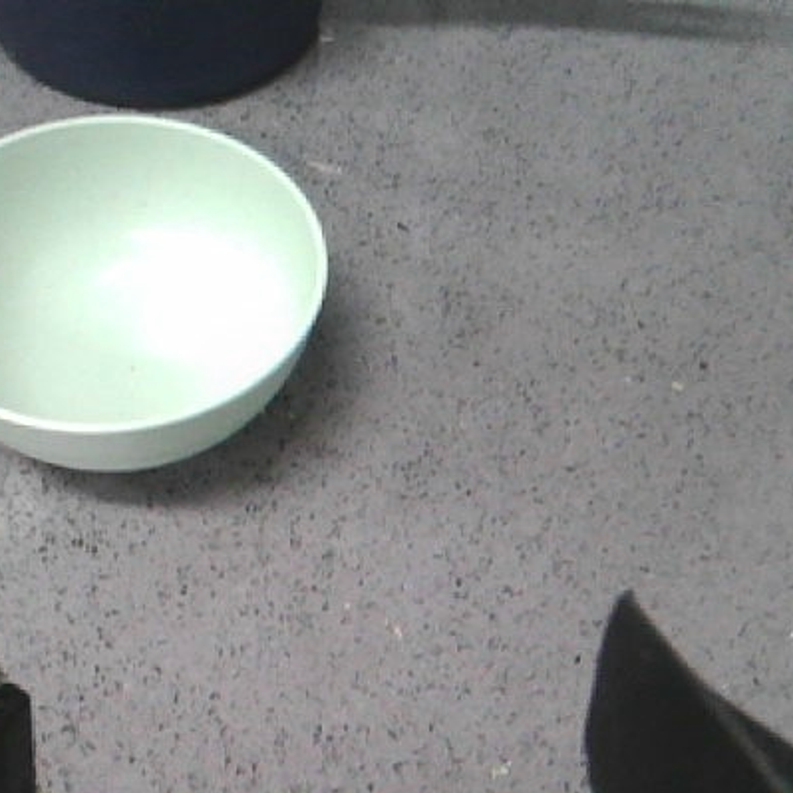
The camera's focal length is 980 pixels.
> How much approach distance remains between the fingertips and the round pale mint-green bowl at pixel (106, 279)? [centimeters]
26.7
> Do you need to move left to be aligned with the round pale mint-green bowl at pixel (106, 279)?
Yes
